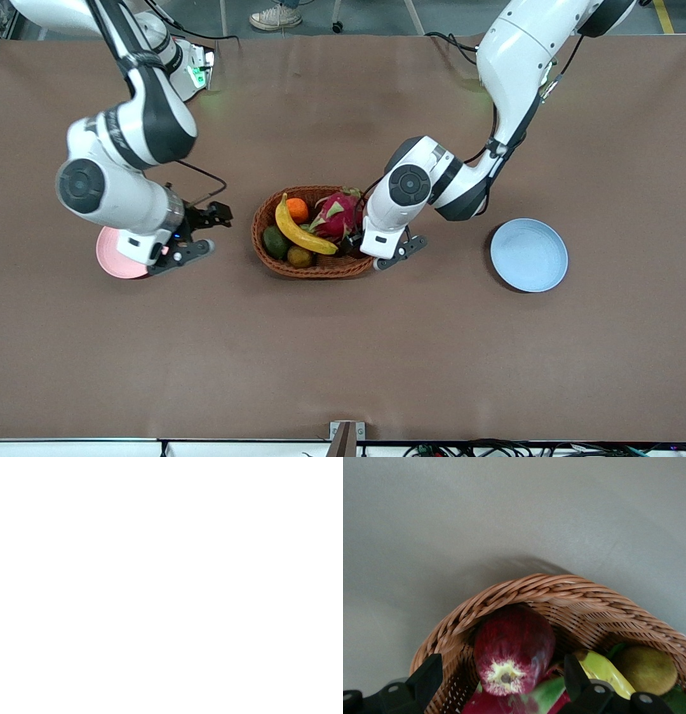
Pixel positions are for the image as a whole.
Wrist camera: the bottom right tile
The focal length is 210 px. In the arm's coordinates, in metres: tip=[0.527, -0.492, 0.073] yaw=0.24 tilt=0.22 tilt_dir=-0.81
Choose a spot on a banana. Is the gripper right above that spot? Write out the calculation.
Banana: pixel (606, 671)
Going straight down, the gripper lands at: (503, 666)
Offset right in the picture ≈ 0.093 m
Offset up in the picture ≈ -0.023 m
Picture right, in the arm's axes = (cos(yaw), sin(yaw)) = (cos(0.24), sin(0.24)) = (0.971, 0.238)
Picture up, in the arm's axes = (-sin(yaw), cos(yaw)) = (-0.238, 0.971)
Move = offset right × picture right + offset up × picture up = 0.093 × (0.971, 0.238) + (-0.023) × (-0.238, 0.971) = (0.096, 0.000) m
New position = tip + move = (0.527, -0.492) + (0.096, 0.000) = (0.623, -0.492) m
Distance to move = √(0.096² + 0.000²) = 0.096 m
Lined up (within 0.02 m)? 0.096 ≥ 0.02, so no
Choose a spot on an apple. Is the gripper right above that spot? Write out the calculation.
Apple: pixel (513, 649)
Going straight down, the gripper lands at: (503, 666)
Offset right in the picture ≈ 0.008 m
Offset up in the picture ≈ 0.020 m
Picture right, in the arm's axes = (cos(yaw), sin(yaw)) = (cos(0.24), sin(0.24)) = (0.971, 0.238)
Picture up, in the arm's axes = (-sin(yaw), cos(yaw)) = (-0.238, 0.971)
Move = offset right × picture right + offset up × picture up = 0.008 × (0.971, 0.238) + 0.020 × (-0.238, 0.971) = (0.003, 0.021) m
New position = tip + move = (0.527, -0.492) + (0.003, 0.021) = (0.530, -0.471) m
Distance to move = √(0.003² + 0.021²) = 0.021 m
Lined up (within 0.02 m)? 0.021 ≥ 0.02, so no
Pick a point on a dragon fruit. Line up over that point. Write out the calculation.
Dragon fruit: pixel (522, 702)
Going straight down, the gripper lands at: (503, 666)
Offset right in the picture ≈ 0.014 m
Offset up in the picture ≈ -0.033 m
Picture right, in the arm's axes = (cos(yaw), sin(yaw)) = (cos(0.24), sin(0.24)) = (0.971, 0.238)
Picture up, in the arm's axes = (-sin(yaw), cos(yaw)) = (-0.238, 0.971)
Move = offset right × picture right + offset up × picture up = 0.014 × (0.971, 0.238) + (-0.033) × (-0.238, 0.971) = (0.021, -0.029) m
New position = tip + move = (0.527, -0.492) + (0.021, -0.029) = (0.548, -0.521) m
Distance to move = √(0.021² + (-0.029)²) = 0.036 m
Lined up to begin with (within 0.02 m)? 0.036 ≥ 0.02, so no
